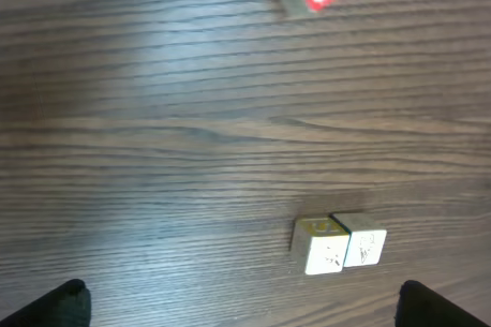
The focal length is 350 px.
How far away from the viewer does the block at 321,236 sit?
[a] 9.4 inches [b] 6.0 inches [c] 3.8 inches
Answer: [a] 9.4 inches
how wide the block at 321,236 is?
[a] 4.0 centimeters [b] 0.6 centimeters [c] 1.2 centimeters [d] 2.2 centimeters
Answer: [a] 4.0 centimeters
